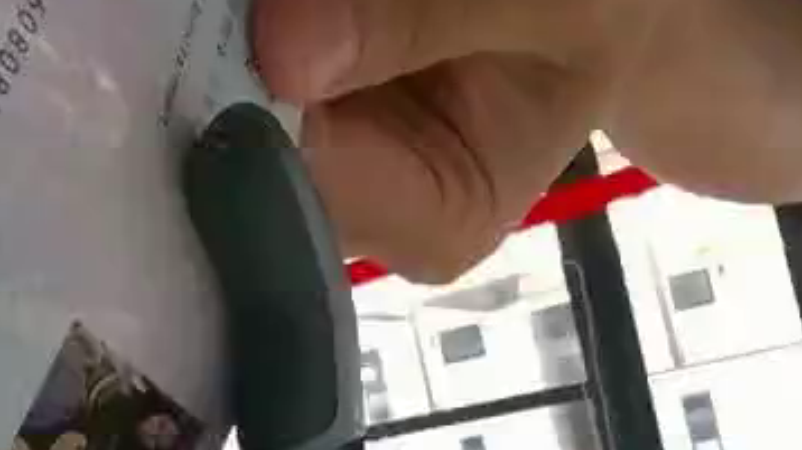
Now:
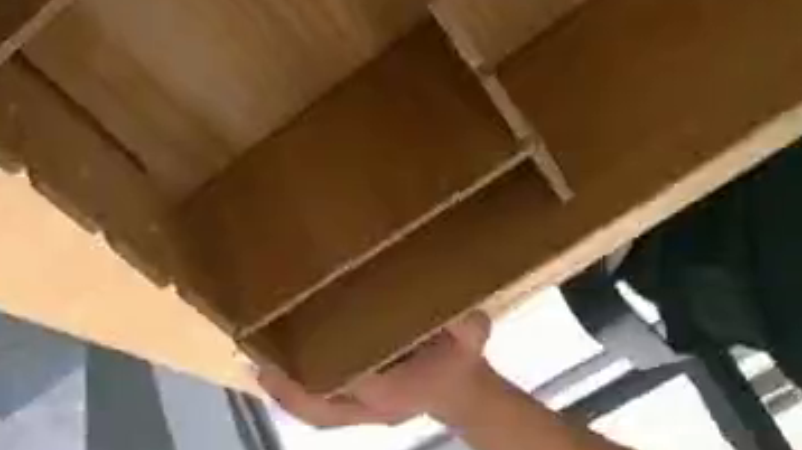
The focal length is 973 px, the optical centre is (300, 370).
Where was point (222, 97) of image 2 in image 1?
out of view
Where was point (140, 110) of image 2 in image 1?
out of view
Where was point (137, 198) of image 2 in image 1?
out of view
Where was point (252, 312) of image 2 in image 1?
out of view
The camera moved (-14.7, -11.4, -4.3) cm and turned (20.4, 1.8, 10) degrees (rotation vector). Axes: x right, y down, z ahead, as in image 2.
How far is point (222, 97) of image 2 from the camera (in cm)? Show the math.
In image 1: out of view, so can't triangulate
Estimated depth ≈ 28.0 cm
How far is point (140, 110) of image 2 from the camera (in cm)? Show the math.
In image 1: out of view, so can't triangulate
Estimated depth ≈ 27.8 cm
